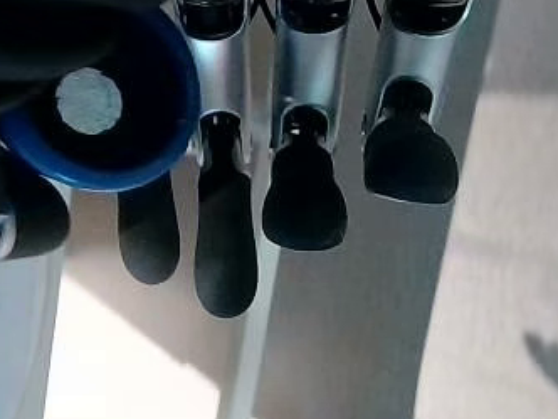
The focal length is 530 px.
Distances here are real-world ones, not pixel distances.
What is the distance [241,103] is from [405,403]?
562 mm

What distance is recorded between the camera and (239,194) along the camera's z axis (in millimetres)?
115

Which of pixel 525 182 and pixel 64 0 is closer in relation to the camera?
pixel 64 0

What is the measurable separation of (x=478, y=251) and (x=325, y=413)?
29.8 cm

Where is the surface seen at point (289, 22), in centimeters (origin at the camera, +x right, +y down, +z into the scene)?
(0.2, -4.3, 12.8)

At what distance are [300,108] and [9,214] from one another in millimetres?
77

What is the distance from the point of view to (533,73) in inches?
21.86

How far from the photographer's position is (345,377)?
2.231 feet

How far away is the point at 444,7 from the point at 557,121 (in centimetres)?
47.2

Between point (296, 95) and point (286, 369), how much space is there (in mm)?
675

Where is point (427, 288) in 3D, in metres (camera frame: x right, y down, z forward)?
(0.168, 0.091, 0.610)

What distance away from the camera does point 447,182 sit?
0.417 ft

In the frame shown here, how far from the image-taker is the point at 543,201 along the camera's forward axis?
0.534 metres

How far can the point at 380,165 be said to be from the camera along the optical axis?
0.428 feet

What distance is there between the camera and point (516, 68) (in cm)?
56.7

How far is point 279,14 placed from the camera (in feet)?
0.425

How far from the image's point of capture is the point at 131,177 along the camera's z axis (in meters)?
0.084

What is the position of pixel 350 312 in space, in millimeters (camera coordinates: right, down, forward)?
(92, 134, 687)

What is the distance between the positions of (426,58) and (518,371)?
0.484m
